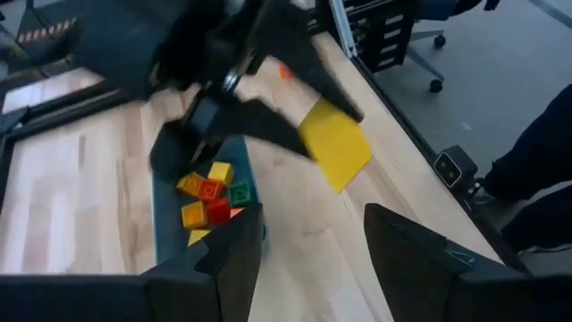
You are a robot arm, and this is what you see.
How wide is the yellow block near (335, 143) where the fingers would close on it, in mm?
Approx. 32 mm.
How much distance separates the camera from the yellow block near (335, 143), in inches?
Approx. 6.3 in.
